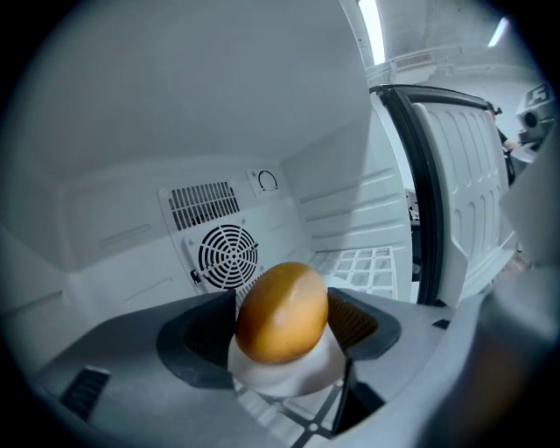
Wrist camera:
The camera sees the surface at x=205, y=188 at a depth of 15.3 cm.
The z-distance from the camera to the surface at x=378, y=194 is 18.2 cm.
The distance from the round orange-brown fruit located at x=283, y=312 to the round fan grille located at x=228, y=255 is 10.6 cm.
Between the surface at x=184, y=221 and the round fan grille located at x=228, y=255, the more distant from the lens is the round fan grille located at x=228, y=255.
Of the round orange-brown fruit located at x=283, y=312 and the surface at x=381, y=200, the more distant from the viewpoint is the surface at x=381, y=200.
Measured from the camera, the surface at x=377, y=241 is 20.3 cm away.
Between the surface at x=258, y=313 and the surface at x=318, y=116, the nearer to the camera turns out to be the surface at x=258, y=313.
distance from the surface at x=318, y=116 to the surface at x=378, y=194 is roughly 14.9 cm
